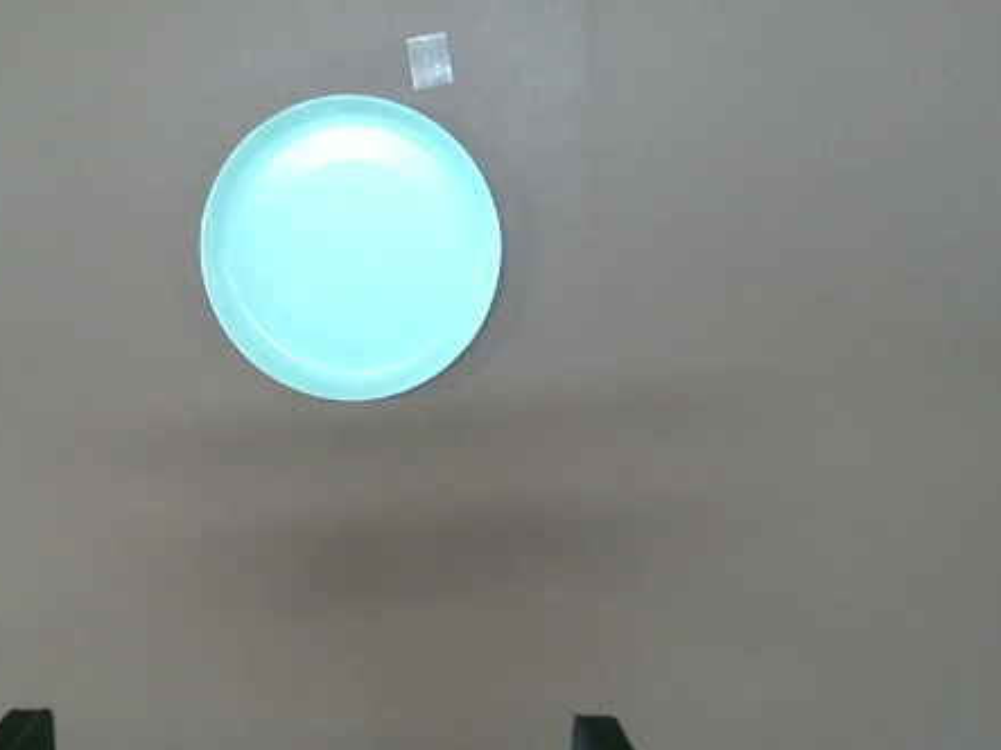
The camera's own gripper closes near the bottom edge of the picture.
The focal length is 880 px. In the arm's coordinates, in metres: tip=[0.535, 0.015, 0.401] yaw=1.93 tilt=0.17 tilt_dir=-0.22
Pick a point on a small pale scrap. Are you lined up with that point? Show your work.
Small pale scrap: pixel (432, 71)
Going straight down, the gripper lands at: (413, 357)
Error right in the image ≈ 0.012 m
Error up in the image ≈ 0.172 m
Image right, in the arm's axes = (cos(yaw), sin(yaw)) = (cos(1.93), sin(1.93)) = (-0.352, 0.936)
Image up, in the arm's axes = (-sin(yaw), cos(yaw)) = (-0.936, -0.352)
Move = error right × image right + error up × image up = 0.012 × (-0.352, 0.936) + 0.172 × (-0.936, -0.352) = (-0.165, -0.049) m
New position = tip + move = (0.535, 0.015) + (-0.165, -0.049) = (0.370, -0.034) m
Length of the move = √((-0.165)² + (-0.049)²) = 0.172 m
Lined up (within 0.02 m)? 0.172 ≥ 0.02, so no
